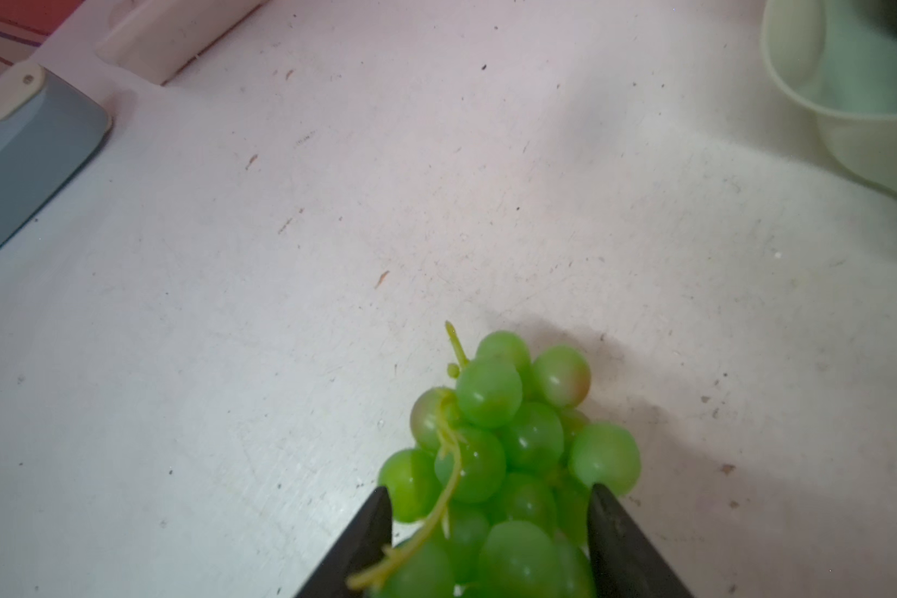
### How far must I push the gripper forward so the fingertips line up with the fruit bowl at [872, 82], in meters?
0.102

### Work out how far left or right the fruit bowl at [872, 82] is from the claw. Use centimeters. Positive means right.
+15.6

